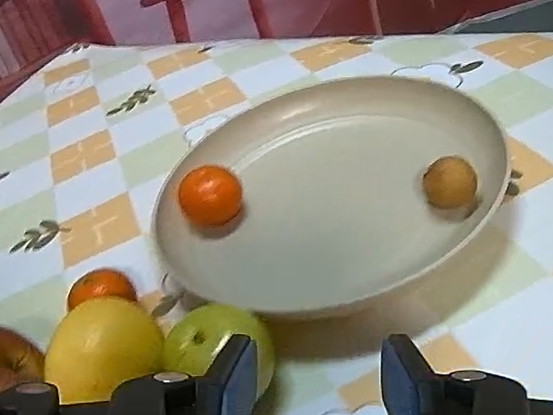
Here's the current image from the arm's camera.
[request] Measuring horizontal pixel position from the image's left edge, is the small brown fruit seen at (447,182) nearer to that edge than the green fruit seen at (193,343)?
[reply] no
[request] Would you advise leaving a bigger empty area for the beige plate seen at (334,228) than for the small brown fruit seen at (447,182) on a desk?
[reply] yes
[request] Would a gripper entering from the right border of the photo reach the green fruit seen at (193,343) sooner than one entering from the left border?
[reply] no
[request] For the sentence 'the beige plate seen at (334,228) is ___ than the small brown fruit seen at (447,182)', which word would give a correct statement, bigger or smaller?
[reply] bigger
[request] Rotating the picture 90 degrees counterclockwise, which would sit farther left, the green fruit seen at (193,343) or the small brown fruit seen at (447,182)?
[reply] the small brown fruit
